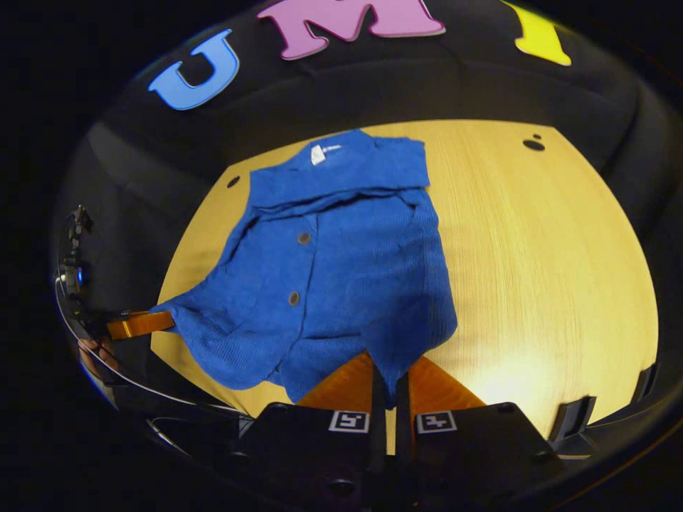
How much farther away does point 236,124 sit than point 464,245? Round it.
26 centimeters

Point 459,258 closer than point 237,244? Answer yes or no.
yes

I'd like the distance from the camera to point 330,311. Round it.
29 centimeters

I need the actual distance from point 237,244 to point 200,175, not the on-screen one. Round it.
64 centimeters

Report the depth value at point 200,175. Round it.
79 centimeters

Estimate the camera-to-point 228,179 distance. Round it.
69 centimeters

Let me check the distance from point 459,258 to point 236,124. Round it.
73 centimeters

